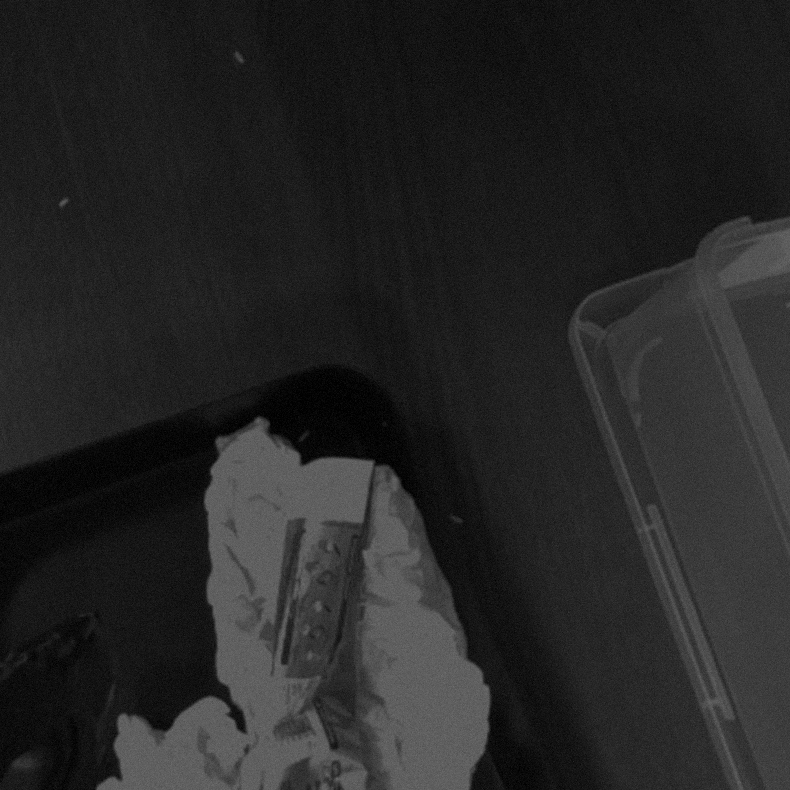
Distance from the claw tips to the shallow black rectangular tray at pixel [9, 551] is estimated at 24.0 cm.
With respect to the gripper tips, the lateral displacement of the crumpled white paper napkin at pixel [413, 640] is 2.1 cm left.
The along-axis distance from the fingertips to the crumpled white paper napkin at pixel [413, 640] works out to 13.5 cm.
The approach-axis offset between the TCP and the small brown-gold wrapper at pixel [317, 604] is 12.7 cm.
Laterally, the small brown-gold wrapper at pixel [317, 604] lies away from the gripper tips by 5.4 cm left.
